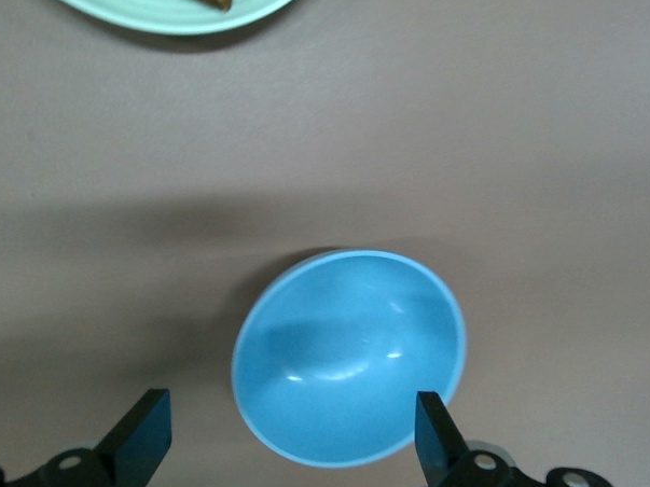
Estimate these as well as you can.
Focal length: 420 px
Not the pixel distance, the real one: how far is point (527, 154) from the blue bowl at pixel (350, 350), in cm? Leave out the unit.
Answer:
18.3
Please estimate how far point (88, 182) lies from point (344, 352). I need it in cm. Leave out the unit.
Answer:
18.7
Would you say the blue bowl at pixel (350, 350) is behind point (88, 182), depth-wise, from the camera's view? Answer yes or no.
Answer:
yes
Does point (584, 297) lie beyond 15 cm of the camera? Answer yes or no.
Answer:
yes
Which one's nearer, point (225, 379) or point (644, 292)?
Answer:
point (225, 379)
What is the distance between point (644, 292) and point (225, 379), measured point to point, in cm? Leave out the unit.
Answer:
34.2
